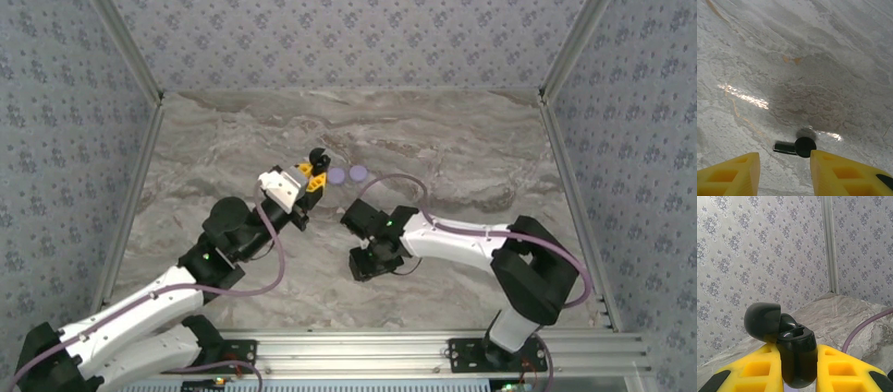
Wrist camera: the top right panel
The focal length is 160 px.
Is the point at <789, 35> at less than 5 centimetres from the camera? No.
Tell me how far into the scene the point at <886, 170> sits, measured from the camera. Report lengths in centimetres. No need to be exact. 12 centimetres.
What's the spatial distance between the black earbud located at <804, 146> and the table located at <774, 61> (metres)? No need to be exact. 0.06 metres.
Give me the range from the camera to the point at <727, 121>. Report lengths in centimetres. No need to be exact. 12 centimetres.
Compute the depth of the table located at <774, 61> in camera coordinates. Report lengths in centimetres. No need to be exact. 10 centimetres.
